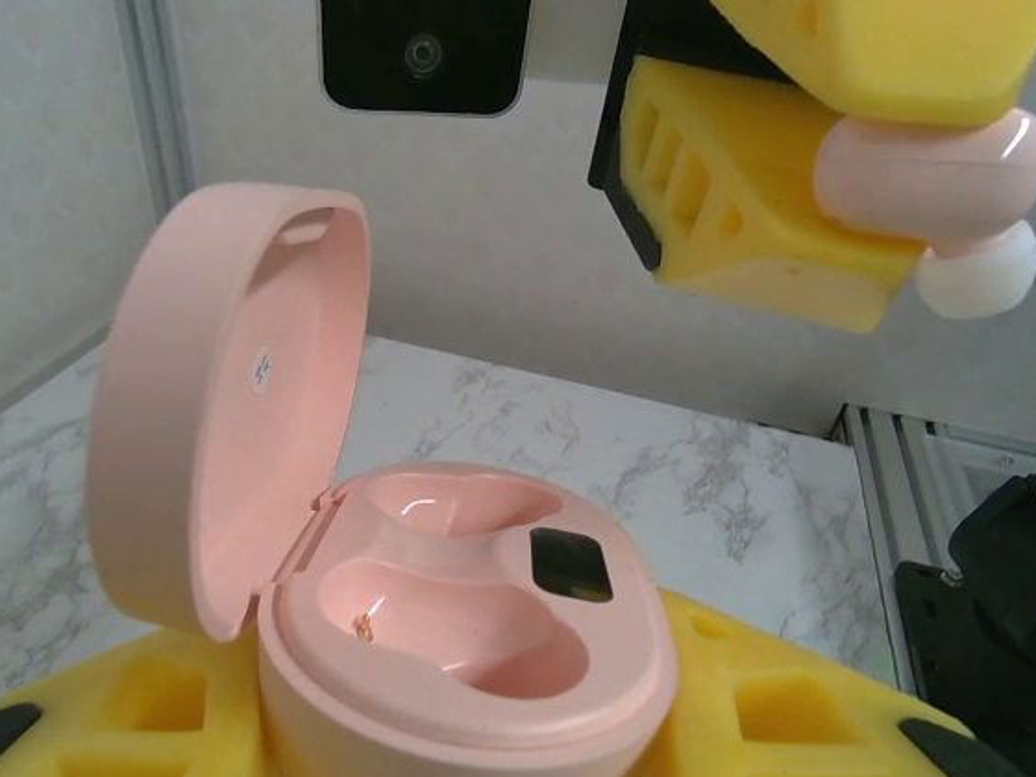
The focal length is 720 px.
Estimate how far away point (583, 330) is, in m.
0.74
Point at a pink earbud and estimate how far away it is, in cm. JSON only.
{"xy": [951, 187], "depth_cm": 6.9}
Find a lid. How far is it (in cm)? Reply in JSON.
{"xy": [171, 470], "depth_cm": 5.2}
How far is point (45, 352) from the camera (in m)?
0.69
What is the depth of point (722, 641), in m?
0.07
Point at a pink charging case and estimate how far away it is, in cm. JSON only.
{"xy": [470, 665], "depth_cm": 6.8}
